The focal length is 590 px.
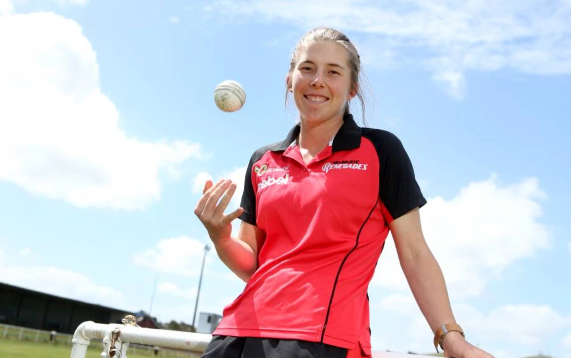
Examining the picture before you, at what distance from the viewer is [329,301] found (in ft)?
6.73

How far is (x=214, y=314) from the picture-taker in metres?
62.1

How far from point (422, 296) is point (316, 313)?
0.44m

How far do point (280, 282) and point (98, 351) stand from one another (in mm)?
33391

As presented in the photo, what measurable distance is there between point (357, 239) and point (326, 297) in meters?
0.27

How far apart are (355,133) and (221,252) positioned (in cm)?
76

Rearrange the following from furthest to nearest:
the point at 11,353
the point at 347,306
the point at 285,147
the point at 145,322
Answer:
the point at 145,322
the point at 11,353
the point at 285,147
the point at 347,306

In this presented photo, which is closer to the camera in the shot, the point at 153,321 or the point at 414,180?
the point at 414,180

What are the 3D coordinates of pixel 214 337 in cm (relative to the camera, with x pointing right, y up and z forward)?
(-27, -60, 224)

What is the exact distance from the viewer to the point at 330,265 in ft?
7.01

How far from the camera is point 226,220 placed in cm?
237

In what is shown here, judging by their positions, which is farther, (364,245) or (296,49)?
(296,49)

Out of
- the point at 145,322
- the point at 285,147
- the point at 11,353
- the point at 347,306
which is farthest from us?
the point at 145,322

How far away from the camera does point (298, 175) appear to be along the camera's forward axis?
2416 millimetres

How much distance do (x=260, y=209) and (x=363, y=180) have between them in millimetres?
477

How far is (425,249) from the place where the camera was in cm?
227

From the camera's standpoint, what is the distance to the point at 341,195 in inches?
87.6

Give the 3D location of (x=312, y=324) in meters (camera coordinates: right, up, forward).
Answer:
(0.09, -0.49, 2.01)

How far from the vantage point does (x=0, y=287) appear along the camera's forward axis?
43.9m

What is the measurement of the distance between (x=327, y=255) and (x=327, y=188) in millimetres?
264

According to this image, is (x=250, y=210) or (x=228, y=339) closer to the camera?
(x=228, y=339)

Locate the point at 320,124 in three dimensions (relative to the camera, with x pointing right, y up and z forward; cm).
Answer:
(15, 24, 259)

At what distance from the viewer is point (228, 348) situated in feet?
7.02
